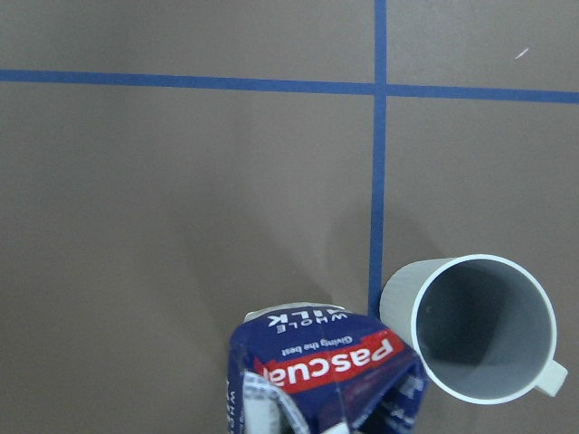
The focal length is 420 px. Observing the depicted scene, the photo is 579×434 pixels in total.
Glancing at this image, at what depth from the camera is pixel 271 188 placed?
0.338 meters

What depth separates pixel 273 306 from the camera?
32.6 cm

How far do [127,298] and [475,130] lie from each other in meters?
0.310

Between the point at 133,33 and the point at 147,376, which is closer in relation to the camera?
the point at 147,376

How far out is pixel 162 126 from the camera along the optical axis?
342mm

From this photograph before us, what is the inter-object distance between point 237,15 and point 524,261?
308 mm

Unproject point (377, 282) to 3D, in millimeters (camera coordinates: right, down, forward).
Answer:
(69, 50, 333)

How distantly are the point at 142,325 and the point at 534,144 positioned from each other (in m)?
0.346

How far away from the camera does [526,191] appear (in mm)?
340

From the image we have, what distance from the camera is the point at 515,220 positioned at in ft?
1.109

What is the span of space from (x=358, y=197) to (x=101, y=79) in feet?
0.759

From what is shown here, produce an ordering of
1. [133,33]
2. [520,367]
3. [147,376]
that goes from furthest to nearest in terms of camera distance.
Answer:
[133,33], [147,376], [520,367]

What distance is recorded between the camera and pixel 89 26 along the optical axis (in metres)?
0.349

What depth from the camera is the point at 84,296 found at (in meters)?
0.329

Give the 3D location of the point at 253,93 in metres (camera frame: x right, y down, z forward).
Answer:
(-0.030, -0.103, 0.345)

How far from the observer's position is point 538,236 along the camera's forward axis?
1.106 ft

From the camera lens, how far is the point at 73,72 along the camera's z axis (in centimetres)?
34.5

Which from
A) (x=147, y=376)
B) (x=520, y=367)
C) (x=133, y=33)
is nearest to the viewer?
(x=520, y=367)

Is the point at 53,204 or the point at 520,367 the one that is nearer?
the point at 520,367

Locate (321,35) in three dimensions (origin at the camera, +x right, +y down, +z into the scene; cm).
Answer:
(2.6, -15.3, 35.0)

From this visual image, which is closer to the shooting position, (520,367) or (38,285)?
(520,367)

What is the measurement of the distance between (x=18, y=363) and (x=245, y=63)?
298 mm

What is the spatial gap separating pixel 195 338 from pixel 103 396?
8.3 cm
